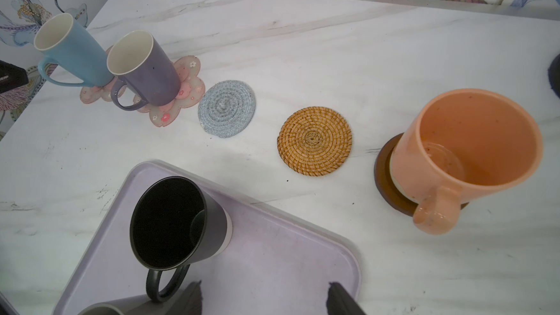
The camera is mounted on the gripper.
If a vertical line is drawn on the image halfway between the black mug at 176,225 and the peach mug at 472,153, is the peach mug at 472,153 to its right or left? right
Two claims: the black mug at 176,225 is to the left of the peach mug at 472,153, or the black mug at 176,225 is to the right of the peach mug at 472,153, from the camera's view. Which direction appears in the false claim: right or left? right
Suppose the picture is drawn on a screen starting at its top row. Which shows up first, the black mug at 176,225 or the peach mug at 472,153? the peach mug
Where, right or left, would the dark brown wooden coaster at 385,182 be in a top-bottom flipped copy of the picture? right
Which way does the dark brown wooden coaster at 385,182 travel if it's shoved inward, toward the photo's middle, right or left? left
If this photo were rotated 180 degrees, which would then sit nearer the bottom edge, the peach mug at 472,153 or the black mug at 176,225? the peach mug
